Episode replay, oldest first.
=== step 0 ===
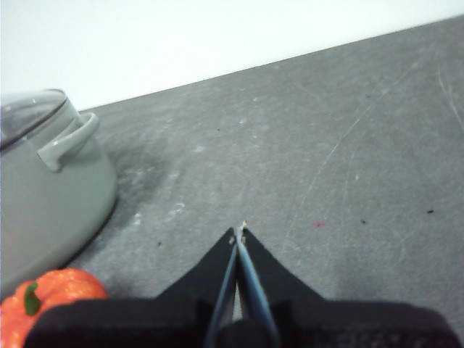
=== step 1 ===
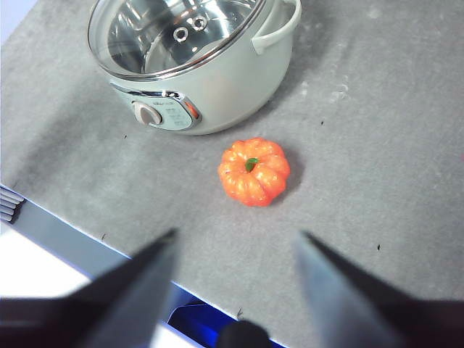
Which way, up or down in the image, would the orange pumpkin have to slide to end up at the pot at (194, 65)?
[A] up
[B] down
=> A
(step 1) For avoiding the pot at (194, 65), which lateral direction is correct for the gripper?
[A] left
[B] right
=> B
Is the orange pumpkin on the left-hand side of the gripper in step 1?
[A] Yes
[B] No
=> B
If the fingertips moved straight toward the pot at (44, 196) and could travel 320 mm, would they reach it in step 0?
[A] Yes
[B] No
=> A
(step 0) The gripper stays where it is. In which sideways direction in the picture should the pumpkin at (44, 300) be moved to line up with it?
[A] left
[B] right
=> B
